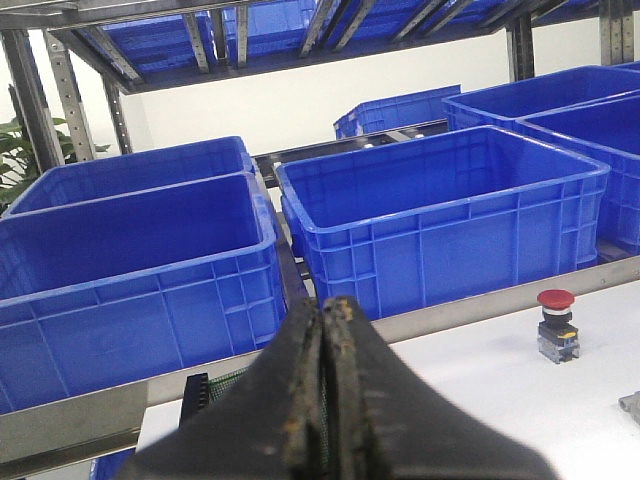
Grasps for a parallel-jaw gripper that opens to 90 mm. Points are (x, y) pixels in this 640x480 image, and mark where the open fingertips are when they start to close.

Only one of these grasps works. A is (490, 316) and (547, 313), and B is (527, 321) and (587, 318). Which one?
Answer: B

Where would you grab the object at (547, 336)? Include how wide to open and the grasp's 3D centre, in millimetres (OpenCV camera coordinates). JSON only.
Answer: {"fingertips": [[528, 319], [586, 321]], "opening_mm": 59, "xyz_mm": [271, 118, 567]}

